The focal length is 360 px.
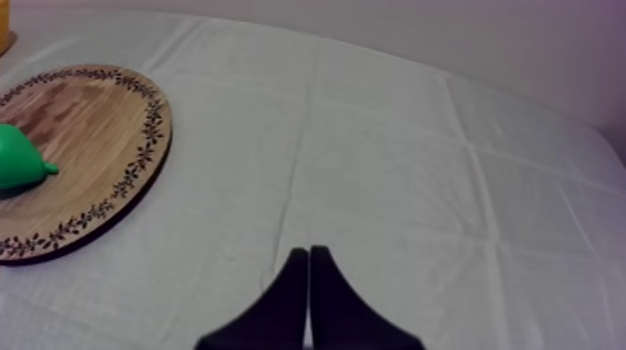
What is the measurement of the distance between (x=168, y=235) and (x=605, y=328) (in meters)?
0.48

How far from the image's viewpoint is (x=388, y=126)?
1.519ft

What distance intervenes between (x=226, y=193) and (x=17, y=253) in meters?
0.21

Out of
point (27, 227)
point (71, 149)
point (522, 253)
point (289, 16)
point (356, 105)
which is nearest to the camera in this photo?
point (27, 227)

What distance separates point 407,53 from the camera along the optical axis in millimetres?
607

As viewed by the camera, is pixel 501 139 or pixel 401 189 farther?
pixel 501 139

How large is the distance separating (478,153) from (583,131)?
0.38 m

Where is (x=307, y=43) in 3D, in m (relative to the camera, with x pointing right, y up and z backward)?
(-0.026, 0.220, -0.570)

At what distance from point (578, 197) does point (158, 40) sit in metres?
0.70

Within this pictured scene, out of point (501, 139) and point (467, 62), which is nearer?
point (501, 139)

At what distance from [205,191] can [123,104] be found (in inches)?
6.58

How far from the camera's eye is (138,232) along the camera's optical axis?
27.8 cm

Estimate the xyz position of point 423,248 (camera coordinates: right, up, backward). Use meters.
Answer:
(0.097, -0.069, -0.337)

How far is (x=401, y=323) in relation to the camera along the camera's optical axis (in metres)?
0.28

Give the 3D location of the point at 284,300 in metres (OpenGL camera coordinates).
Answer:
(-0.009, -0.028, -0.079)

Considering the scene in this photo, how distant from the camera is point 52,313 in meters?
0.21

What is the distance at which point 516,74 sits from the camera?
1.979 feet

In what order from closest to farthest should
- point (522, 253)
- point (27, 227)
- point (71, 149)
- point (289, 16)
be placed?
point (27, 227) < point (71, 149) < point (522, 253) < point (289, 16)

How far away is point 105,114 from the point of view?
359mm

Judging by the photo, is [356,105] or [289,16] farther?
[289,16]

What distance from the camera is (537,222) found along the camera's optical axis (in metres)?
0.40

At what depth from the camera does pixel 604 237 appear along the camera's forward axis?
0.41m

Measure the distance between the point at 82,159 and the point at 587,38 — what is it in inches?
33.09
